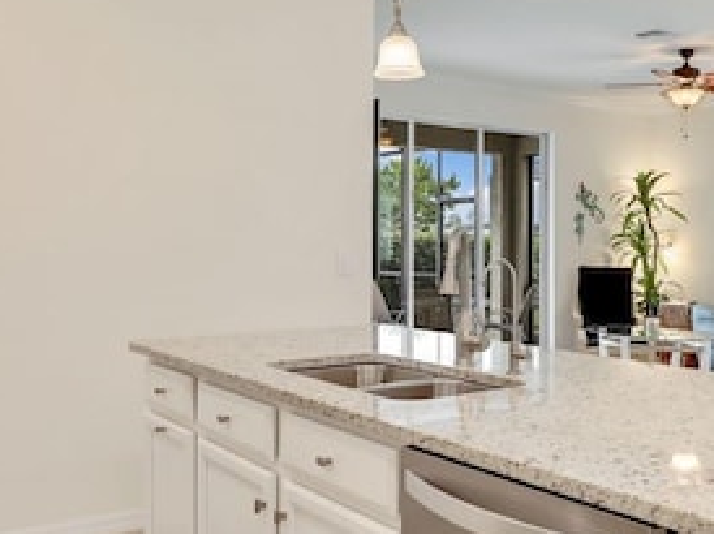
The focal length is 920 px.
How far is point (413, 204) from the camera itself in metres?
8.08

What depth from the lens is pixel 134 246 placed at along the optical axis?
3.91 m

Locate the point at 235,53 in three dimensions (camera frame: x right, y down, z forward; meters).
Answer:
(-0.51, -0.93, 4.12)

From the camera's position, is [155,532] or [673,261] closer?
[155,532]

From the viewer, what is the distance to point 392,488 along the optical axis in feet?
5.81

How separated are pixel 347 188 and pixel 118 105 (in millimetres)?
1107

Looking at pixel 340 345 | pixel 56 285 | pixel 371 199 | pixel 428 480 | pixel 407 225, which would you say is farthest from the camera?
pixel 407 225

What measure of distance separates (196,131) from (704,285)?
6547mm

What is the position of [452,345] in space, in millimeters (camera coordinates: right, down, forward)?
(308, 245, 2904)

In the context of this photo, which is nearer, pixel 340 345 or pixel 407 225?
pixel 340 345

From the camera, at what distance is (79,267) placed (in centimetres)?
380

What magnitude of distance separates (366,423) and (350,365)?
86 cm

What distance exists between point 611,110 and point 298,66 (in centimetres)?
576

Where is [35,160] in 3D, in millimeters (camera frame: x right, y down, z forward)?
(-1194, -408, 3698)

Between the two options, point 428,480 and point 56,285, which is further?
point 56,285

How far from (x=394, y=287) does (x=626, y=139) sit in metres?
3.21

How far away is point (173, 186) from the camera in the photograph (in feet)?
13.1

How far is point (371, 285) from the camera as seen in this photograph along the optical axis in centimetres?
461

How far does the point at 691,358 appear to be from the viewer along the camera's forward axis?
22.0ft

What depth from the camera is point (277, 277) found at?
426 centimetres

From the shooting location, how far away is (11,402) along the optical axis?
369cm

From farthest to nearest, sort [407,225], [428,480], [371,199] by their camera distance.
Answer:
[407,225] > [371,199] > [428,480]

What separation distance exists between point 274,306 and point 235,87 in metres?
0.98
